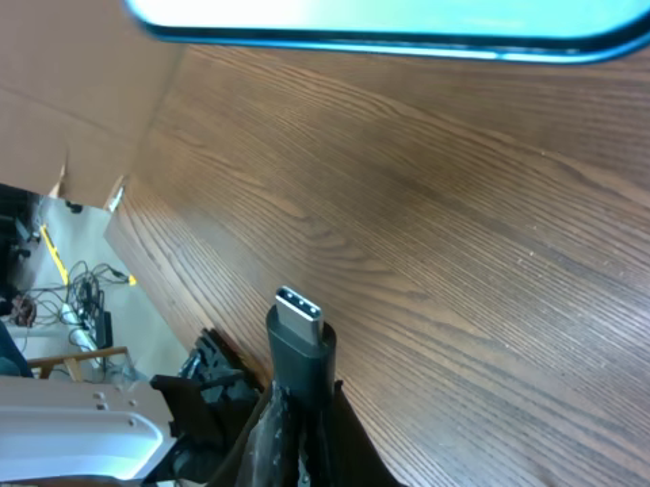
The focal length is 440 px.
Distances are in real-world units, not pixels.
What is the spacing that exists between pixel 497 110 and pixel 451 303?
187mm

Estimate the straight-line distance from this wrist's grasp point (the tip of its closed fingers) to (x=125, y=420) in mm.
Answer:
295

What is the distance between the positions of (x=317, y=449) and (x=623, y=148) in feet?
1.236

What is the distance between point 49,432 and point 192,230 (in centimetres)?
42.3

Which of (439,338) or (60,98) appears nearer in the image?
(439,338)

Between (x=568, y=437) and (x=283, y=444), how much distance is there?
34.8 cm

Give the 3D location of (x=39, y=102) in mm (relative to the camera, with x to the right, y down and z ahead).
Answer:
(-458, -228, 690)

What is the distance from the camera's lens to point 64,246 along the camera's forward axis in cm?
315.5

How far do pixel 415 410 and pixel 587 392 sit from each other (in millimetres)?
144

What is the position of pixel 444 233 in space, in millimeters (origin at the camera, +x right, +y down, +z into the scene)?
(115, -10, 424)

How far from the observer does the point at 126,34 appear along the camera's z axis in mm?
721

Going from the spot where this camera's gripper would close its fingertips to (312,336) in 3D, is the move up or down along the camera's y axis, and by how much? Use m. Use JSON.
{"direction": "up", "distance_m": 0.018}

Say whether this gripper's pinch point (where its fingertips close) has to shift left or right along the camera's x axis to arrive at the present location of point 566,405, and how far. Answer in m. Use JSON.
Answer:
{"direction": "right", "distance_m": 0.187}

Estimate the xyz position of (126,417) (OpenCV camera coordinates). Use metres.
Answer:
(-0.151, 0.133, 0.331)

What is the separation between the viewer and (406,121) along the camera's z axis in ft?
1.557

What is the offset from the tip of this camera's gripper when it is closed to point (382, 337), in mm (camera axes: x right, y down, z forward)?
(60, 60, 350)

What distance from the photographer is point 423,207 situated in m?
0.444

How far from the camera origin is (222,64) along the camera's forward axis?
0.716m

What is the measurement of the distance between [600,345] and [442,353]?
0.126m

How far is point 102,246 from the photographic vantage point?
2784mm

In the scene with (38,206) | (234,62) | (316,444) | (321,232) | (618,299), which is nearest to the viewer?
(316,444)

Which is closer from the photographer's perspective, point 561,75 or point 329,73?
point 561,75

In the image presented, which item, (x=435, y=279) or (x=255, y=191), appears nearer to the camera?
(x=435, y=279)

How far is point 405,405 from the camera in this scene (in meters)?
0.417

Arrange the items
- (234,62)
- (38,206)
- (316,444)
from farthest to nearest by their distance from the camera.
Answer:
1. (38,206)
2. (234,62)
3. (316,444)

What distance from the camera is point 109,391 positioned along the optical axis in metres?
0.338

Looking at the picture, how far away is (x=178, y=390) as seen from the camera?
39.5cm
